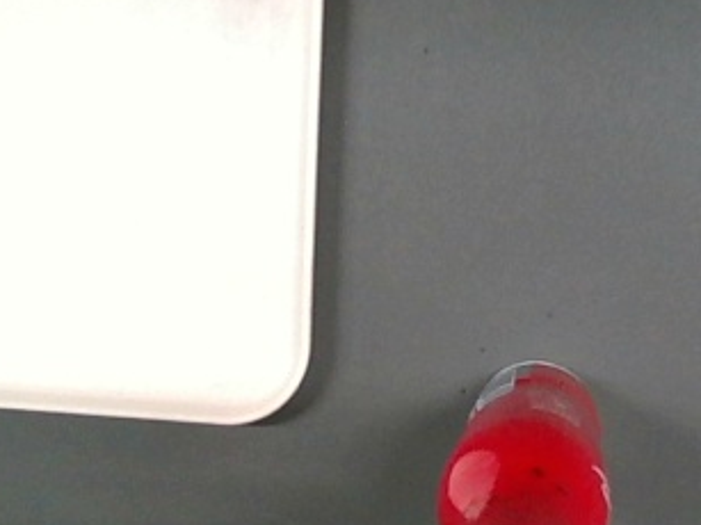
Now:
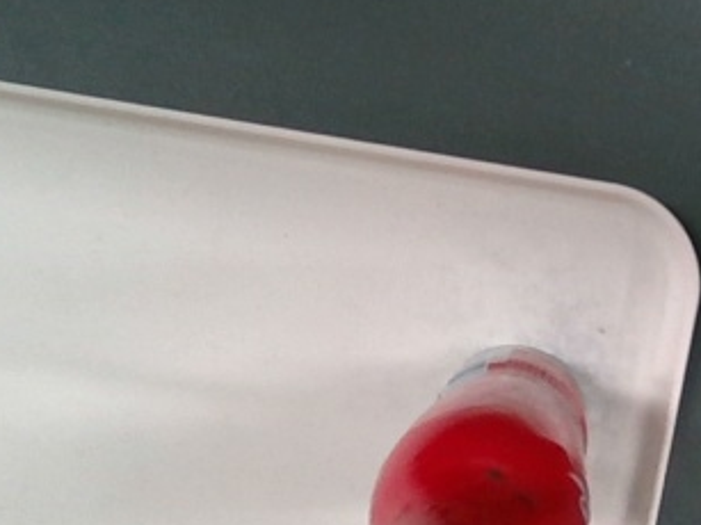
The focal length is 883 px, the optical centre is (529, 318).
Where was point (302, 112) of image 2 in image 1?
out of view
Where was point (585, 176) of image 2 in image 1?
out of view
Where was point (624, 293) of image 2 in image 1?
out of view
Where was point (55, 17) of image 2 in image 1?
out of view
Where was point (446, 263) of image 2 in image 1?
out of view
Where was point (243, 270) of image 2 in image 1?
out of view
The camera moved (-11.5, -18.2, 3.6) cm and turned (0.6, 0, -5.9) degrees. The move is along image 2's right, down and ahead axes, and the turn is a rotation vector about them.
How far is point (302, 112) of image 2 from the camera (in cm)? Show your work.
Same point in image 1: out of view, so can't triangulate
Depth: about 30.8 cm
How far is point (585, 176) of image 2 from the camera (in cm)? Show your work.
Same point in image 1: out of view, so can't triangulate
Depth: about 30.8 cm
